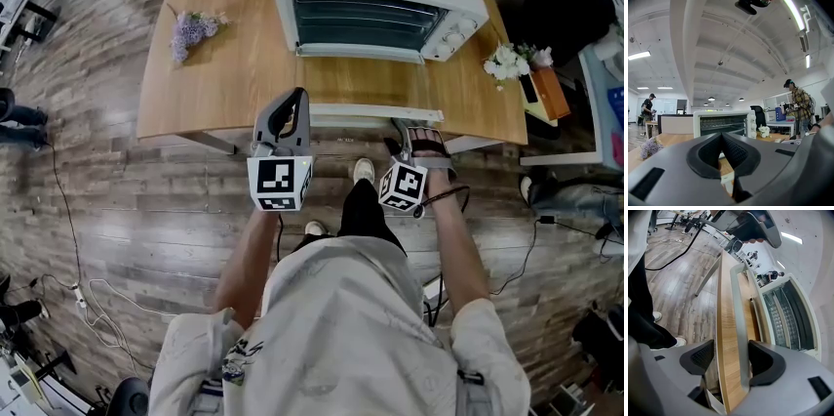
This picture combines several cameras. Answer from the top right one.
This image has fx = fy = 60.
Hey, which is nearer the camera, the spot at (x=696, y=101) or the spot at (x=666, y=81)? spot at (x=666, y=81)
What distance is there between the spot at (x=769, y=81) and the spot at (x=731, y=79) in m? Just the number. 3.44
Hey, which is nearer the camera, the spot at (x=769, y=81) or the spot at (x=770, y=64)? spot at (x=770, y=64)
